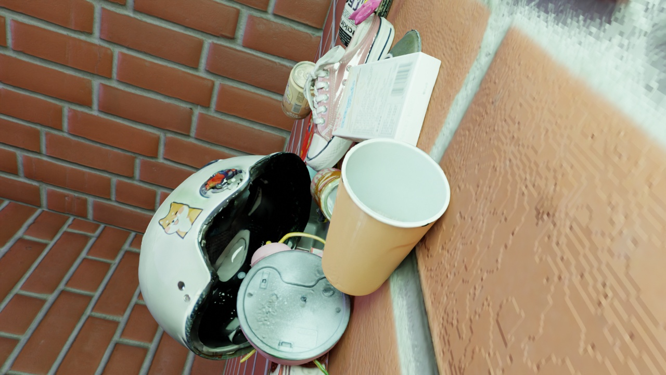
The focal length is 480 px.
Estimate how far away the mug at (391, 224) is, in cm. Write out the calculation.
Opposite edges: (396, 140), (362, 296)
True span parallel to the image plane ~ 12.5 cm
Span in the image = sqrt((396 - 362)**2 + (296 - 140)**2) = 160 px
Distance from the camera = focal length * true span / span in the image = 480 * 12.5 / 160 = 37.5 cm
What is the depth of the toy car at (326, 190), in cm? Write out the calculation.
Opposite edges: (332, 167), (322, 217)
True span parallel to the image plane ~ 7.9 cm
Span in the image = sqrt((332 - 322)**2 + (217 - 167)**2) = 51 px
Distance from the camera = focal length * true span / span in the image = 480 * 7.9 / 51 = 74.4 cm
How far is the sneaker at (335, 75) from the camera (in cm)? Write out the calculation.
Opposite edges: (375, 14), (313, 169)
True span parallel to the image plane ~ 23.9 cm
Span in the image = sqrt((375 - 313)**2 + (169 - 14)**2) = 167 px
Distance from the camera = focal length * true span / span in the image = 480 * 23.9 / 167 = 68.7 cm
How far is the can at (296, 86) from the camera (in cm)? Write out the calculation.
Opposite edges: (300, 61), (295, 119)
True span parallel to the image plane ~ 10.4 cm
Span in the image = sqrt((300 - 295)**2 + (119 - 61)**2) = 58 px
Distance from the camera = focal length * true span / span in the image = 480 * 10.4 / 58 = 86.1 cm
